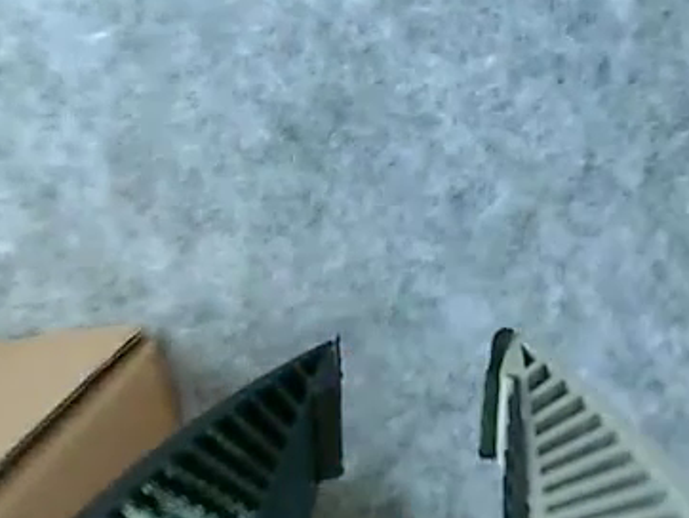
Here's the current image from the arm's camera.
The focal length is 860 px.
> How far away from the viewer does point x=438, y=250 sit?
About 14.5 centimeters.
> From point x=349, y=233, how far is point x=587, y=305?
roughly 4.2 centimeters
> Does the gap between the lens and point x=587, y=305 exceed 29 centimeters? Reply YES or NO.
NO
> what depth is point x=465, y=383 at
About 15.4 centimeters.
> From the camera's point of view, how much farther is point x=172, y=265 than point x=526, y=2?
Estimated 2.8 centimeters.
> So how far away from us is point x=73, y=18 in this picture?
Close to 14.1 centimeters.
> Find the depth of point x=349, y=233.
About 14.7 centimeters from the camera.
